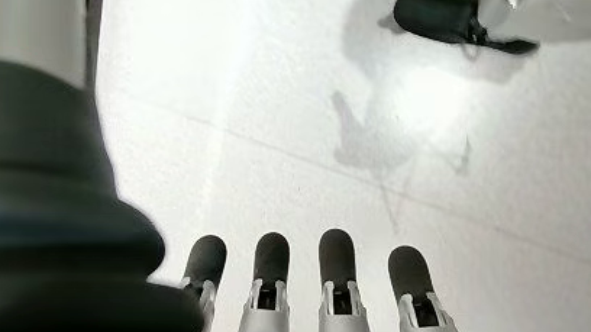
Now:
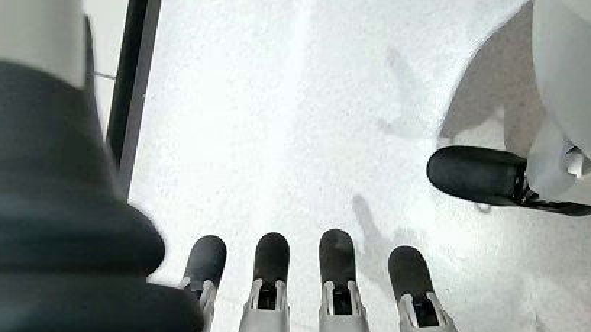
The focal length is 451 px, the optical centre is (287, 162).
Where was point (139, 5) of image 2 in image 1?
out of view
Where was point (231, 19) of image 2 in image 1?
out of view
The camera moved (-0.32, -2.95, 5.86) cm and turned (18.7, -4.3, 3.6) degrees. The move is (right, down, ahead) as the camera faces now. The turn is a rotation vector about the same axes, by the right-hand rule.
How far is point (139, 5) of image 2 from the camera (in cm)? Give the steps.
In image 1: out of view, so can't triangulate
Depth by eye ~ 64.0 cm
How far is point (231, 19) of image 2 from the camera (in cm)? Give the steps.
In image 1: out of view, so can't triangulate
Depth by eye ~ 66.6 cm
